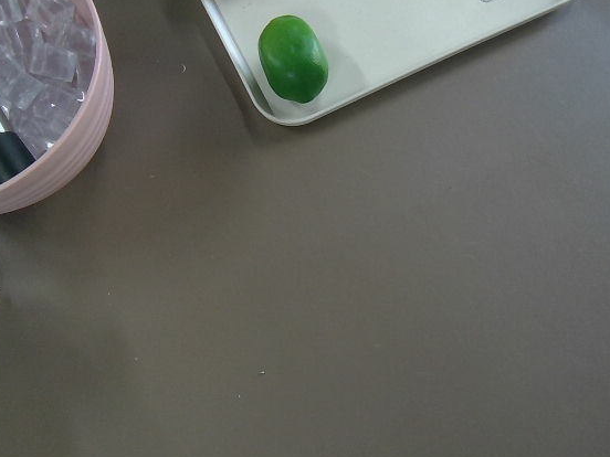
The camera is separated from pixel (241, 226) by 0.392 m.
Checking pixel (503, 55) against pixel (543, 328), the farther from the camera turns out to be pixel (503, 55).
From pixel (543, 328) to pixel (503, 55) it is 0.223 m.
Pixel (73, 432) has a depth from the camera of 0.360 m.
The estimated depth of pixel (35, 291) from the camera is 0.386 m.
Along the camera's viewing axis, pixel (580, 172) is 0.393 m out.
The estimated depth of pixel (44, 25) from the camera is 0.373 m.
